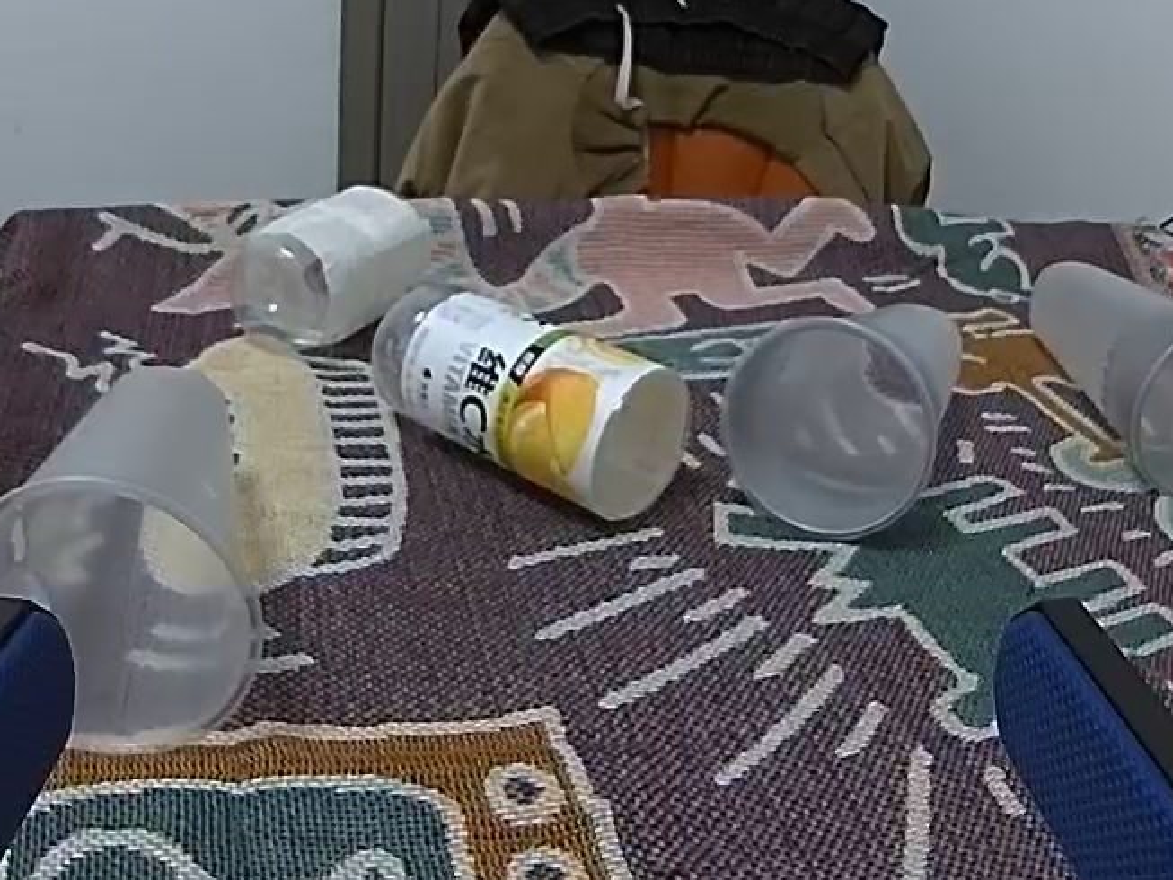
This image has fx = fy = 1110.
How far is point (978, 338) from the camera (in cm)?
63.0
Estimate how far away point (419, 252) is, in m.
0.593
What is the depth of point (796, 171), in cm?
128.2
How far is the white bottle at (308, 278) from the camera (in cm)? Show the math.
True size: about 11.0 cm
Edge pixels: (236, 315), (424, 221)
Size in the image = sqrt((424 - 236)^2 + (315 - 221)^2) = 210 px
Depth = focal length * true size / size in the image = 1110 * 11.0 / 210 = 58.1 cm
